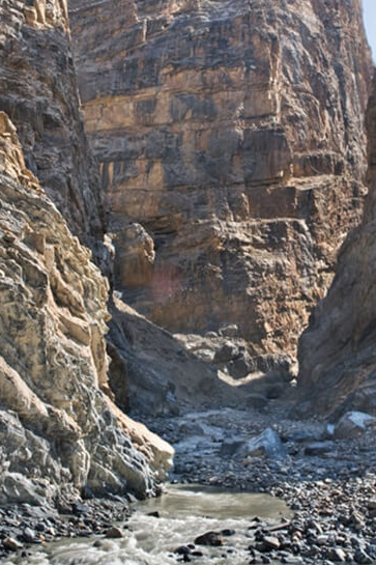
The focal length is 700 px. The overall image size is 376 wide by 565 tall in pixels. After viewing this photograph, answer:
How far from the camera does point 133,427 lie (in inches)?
703

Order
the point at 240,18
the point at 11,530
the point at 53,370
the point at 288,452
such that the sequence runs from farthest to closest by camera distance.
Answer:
the point at 240,18 → the point at 288,452 → the point at 53,370 → the point at 11,530

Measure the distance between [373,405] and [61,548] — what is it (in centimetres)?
1759

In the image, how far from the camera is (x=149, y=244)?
2472 inches

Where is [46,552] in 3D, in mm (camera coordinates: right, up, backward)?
(-2255, -4283, -11400)

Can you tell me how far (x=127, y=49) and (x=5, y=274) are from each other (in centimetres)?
6701

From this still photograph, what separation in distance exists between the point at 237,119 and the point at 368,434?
52918 millimetres

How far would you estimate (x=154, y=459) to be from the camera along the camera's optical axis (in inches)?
703

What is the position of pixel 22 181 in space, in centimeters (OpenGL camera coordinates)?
(-447, 272, -1896)

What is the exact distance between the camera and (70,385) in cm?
1511

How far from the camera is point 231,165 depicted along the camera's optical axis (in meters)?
71.0

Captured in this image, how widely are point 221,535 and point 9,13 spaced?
2834cm

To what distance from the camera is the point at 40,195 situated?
18.5 m

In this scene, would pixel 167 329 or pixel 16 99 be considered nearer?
pixel 16 99

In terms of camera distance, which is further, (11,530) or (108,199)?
(108,199)

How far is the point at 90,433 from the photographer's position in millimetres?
15362

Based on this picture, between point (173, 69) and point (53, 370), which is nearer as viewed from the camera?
point (53, 370)

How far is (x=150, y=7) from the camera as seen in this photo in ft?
258

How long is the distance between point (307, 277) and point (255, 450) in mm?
49243

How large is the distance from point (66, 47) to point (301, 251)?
38587 millimetres

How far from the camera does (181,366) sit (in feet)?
155

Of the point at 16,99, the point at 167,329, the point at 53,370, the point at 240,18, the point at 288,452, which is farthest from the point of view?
the point at 240,18

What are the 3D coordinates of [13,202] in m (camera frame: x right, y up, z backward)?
(-4.20, 1.93, -16.99)
